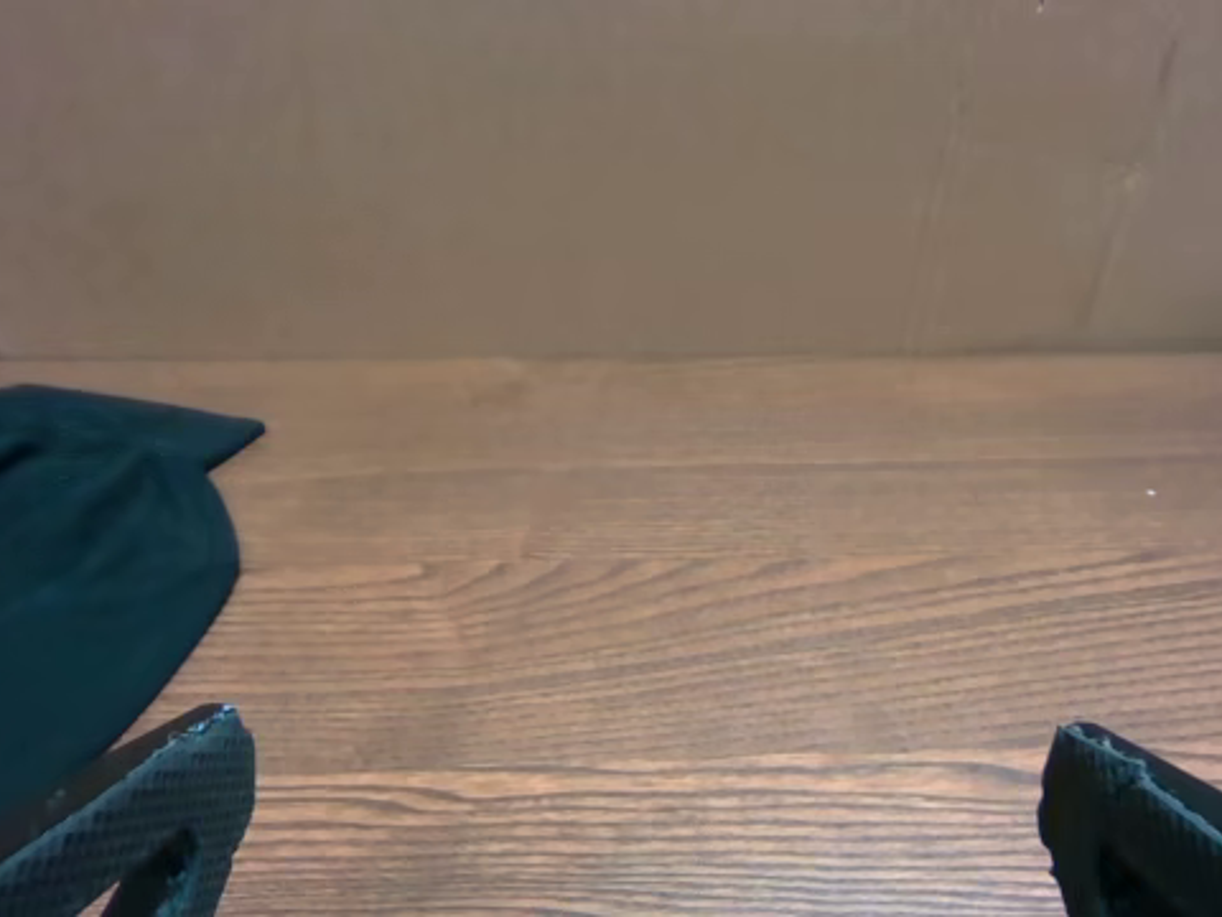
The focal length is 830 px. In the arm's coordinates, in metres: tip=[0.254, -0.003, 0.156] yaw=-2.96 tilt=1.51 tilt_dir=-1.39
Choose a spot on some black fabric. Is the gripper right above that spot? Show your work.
Black fabric: pixel (36, 548)
Going straight down, the gripper lands: below the picture
Gap right in the picture ≈ -0.276 m
Gap up in the picture ≈ 0.238 m
Picture right, in the arm's axes = (cos(yaw), sin(yaw)) = (cos(-2.96), sin(-2.96)) = (-0.984, -0.181)
Picture up, in the arm's axes = (-sin(yaw), cos(yaw)) = (0.181, -0.984)
Move = gap right × picture right + gap up × picture up = -0.276 × (-0.984, -0.181) + 0.238 × (0.181, -0.984) = (0.315, -0.184) m
Target = tip + move = (0.254, -0.003) + (0.315, -0.184) = (0.569, -0.187) m
Distance to move = √(0.315² + (-0.184)²) = 0.365 m
Lined up (within 0.02 m)? 0.365 ≥ 0.02, so no
